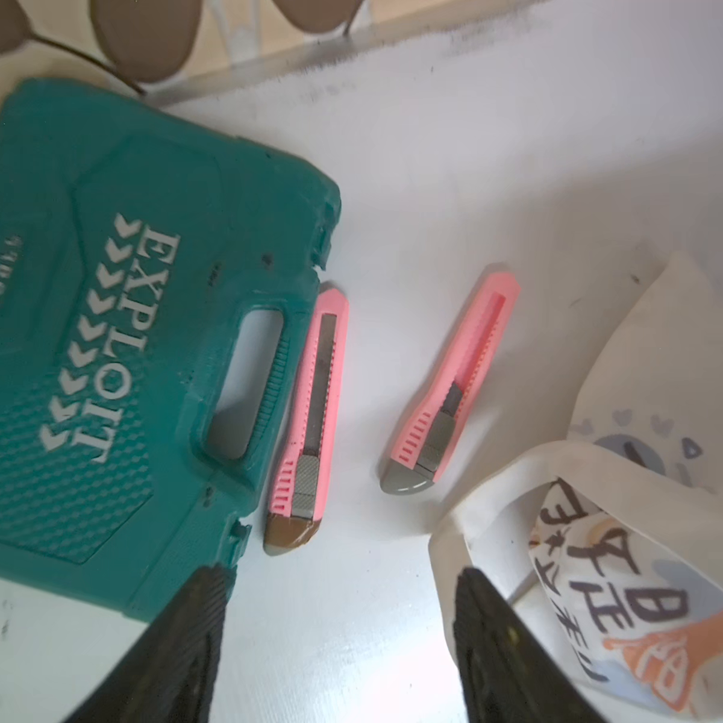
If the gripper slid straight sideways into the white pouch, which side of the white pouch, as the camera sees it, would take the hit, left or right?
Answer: Left.
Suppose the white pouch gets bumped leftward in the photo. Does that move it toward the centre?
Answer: Yes.
